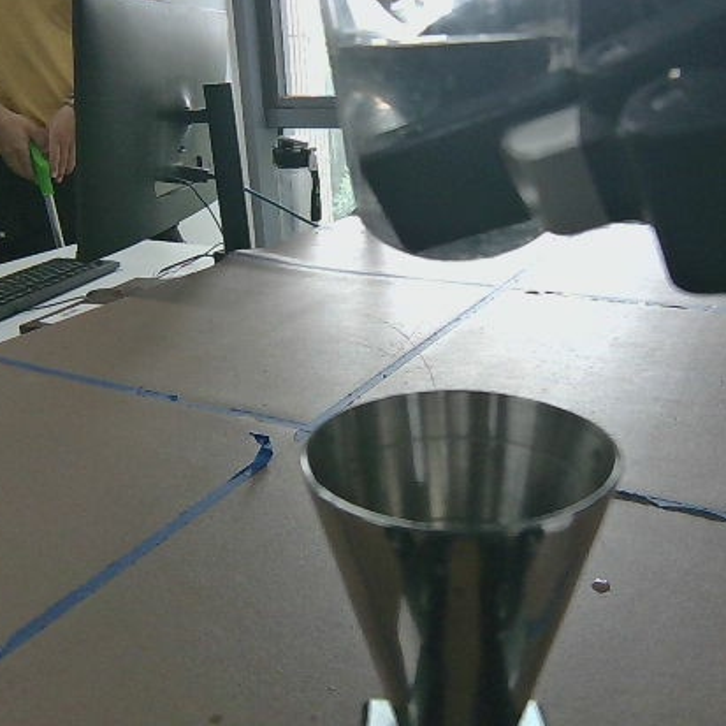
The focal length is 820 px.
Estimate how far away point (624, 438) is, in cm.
58.2
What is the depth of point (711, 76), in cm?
12.3
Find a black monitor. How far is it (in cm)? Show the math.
Pixel: (146, 53)
Opposite edges: (152, 0), (154, 235)
Span in the image = √((154 - 152)² + (235 - 0)²) = 235 px
True span ≈ 31.3 cm
Depth = focal length × true span / span in the image = 820 × 31.3 / 235 = 109.2 cm
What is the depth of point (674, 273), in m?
0.129
